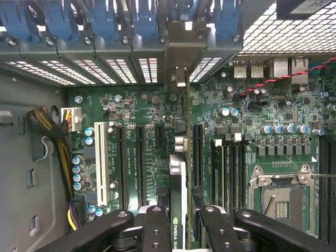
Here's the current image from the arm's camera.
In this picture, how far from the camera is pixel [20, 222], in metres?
0.149m
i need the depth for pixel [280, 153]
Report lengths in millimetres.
222mm
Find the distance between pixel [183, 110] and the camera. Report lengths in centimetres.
22.0cm
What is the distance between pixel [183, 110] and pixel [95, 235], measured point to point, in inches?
6.2in
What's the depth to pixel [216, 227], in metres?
0.088m
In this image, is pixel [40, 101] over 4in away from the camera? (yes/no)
yes
